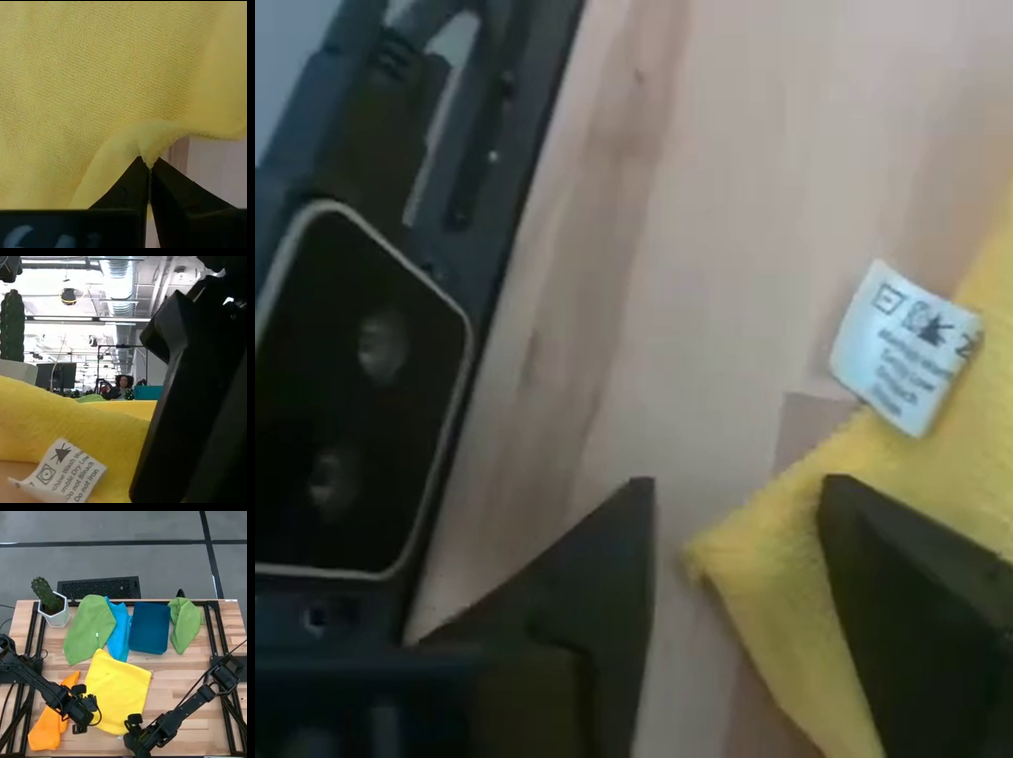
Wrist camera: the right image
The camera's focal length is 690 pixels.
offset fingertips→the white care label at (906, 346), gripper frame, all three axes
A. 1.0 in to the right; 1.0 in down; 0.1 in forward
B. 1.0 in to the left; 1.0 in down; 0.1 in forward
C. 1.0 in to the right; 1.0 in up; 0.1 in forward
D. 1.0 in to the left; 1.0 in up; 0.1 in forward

C

